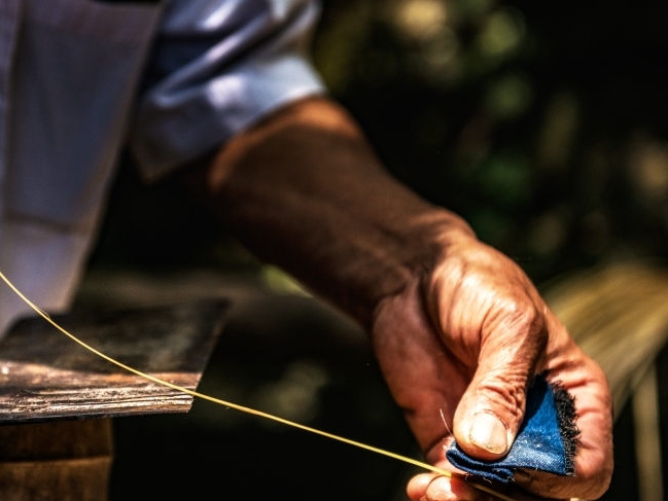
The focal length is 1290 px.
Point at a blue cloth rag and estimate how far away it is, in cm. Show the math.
Location: (532, 438)
Opposite edges: (476, 476), (574, 409)
Size in pixels = sqrt((574 - 476)^2 + (476 - 409)^2) = 119 px
Actual size ≈ 4.8 cm
Depth = focal length * actual size / size in pixels = 1290 * 4.8 / 119 = 52.0 cm
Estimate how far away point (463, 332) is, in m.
0.565
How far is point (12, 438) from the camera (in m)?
0.531
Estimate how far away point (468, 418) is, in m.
0.506
